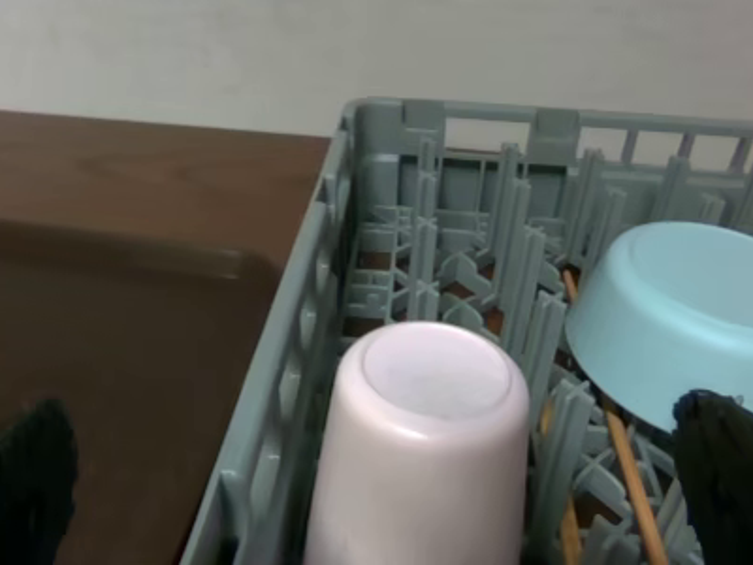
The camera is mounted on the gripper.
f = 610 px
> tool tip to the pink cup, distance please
0.06 m
